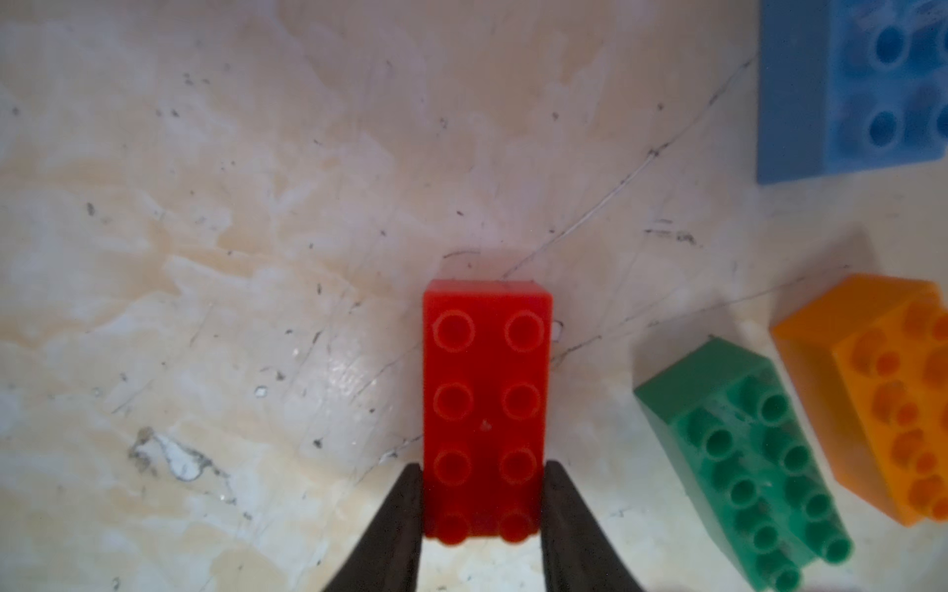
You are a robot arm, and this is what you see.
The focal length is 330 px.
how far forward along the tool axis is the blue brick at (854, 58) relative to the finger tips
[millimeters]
28 millimetres
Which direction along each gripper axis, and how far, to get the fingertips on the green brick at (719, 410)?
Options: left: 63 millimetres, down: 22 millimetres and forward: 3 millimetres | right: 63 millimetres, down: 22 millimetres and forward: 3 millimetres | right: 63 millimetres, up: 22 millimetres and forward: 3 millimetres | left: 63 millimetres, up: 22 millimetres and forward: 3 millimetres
right: 63 millimetres, up: 22 millimetres and forward: 3 millimetres
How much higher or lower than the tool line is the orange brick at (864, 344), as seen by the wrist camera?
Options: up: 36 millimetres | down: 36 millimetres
up: 36 millimetres
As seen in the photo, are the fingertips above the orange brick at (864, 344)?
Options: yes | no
no
